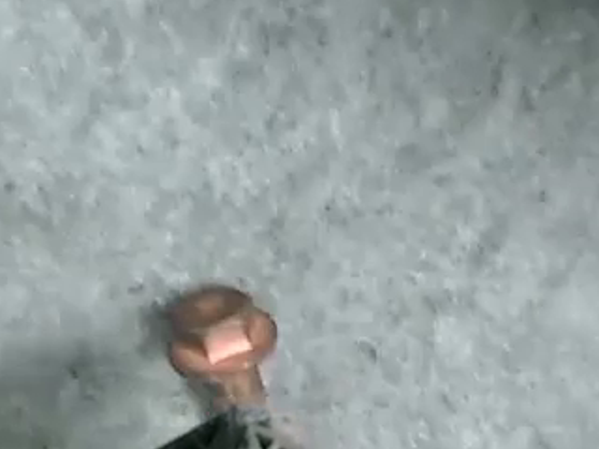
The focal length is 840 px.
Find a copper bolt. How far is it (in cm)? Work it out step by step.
Position in the image: (221, 335)
Opposite edges: (171, 347), (274, 347)
Apparent size = 274 − 171 = 103 px
True size ≈ 1.9 cm
Distance from the camera = focal length × true size ÷ apparent size = 840 × 1.9 ÷ 103 = 15.5 cm
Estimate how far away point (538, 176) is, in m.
0.150
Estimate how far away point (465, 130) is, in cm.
14.6
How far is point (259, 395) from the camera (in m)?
0.165
